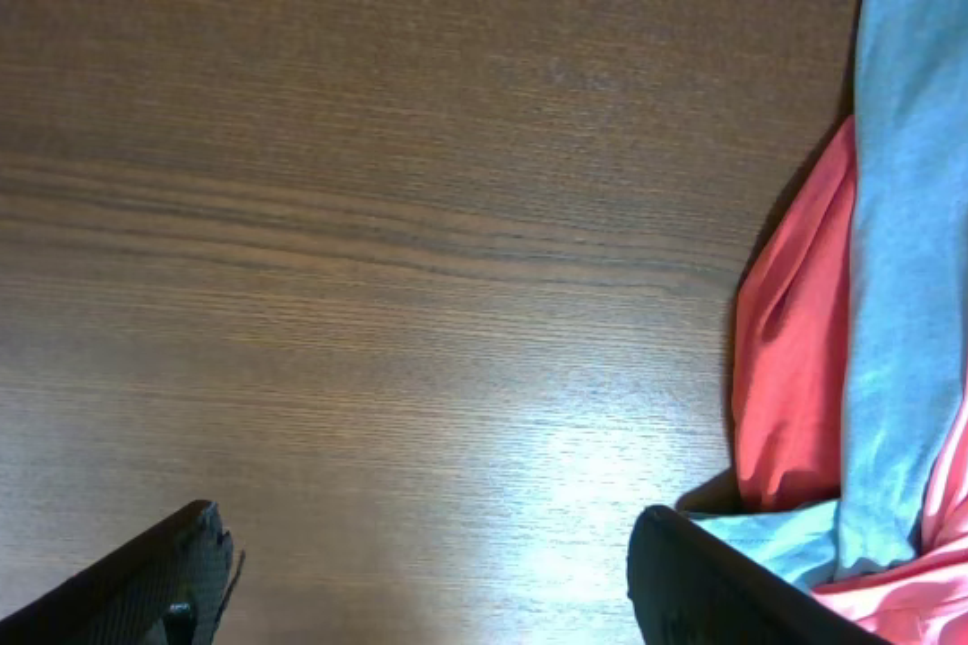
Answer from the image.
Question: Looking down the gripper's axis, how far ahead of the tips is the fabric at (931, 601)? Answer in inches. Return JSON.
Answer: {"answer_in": 5.2}

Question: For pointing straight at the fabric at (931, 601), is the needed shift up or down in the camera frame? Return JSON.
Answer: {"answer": "down"}

